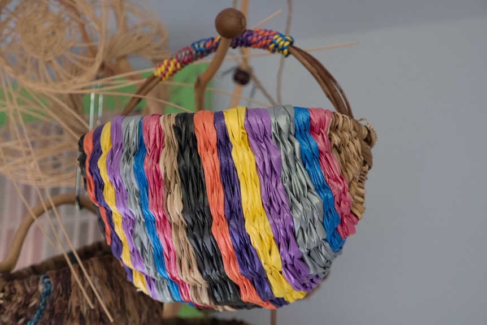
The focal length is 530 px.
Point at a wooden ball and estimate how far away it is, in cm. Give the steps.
Pixel: (230, 23)
Endpoints: (214, 25), (246, 21)
Span in pixels = sqrt((246 - 214)^2 + (25 - 21)^2) = 32 px
Actual span: about 2.9 cm
Distance = focal length * actual span / span in pixels = 530 * 2.9 / 32 = 48.0 cm
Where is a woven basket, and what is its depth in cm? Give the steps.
Pixel: (230, 190)
Endpoints: (99, 210), (370, 167)
Span in pixels = sqrt((370 - 99)^2 + (210 - 167)^2) = 274 px
Actual span: about 23.7 cm
Distance = focal length * actual span / span in pixels = 530 * 23.7 / 274 = 45.8 cm
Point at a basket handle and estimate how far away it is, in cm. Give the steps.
Pixel: (253, 42)
Endpoints: (160, 63), (328, 71)
Span in pixels = sqrt((328 - 160)^2 + (71 - 63)^2) = 168 px
Actual span: about 17.1 cm
Distance = focal length * actual span / span in pixels = 530 * 17.1 / 168 = 53.9 cm
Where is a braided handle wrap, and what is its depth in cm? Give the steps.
Pixel: (212, 44)
Endpoints: (156, 66), (290, 37)
Span in pixels = sqrt((290 - 156)^2 + (66 - 37)^2) = 137 px
Actual span: about 14.3 cm
Distance = focal length * actual span / span in pixels = 530 * 14.3 / 137 = 55.3 cm
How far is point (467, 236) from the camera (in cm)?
66.9
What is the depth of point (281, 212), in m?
0.441
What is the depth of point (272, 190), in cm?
43.9
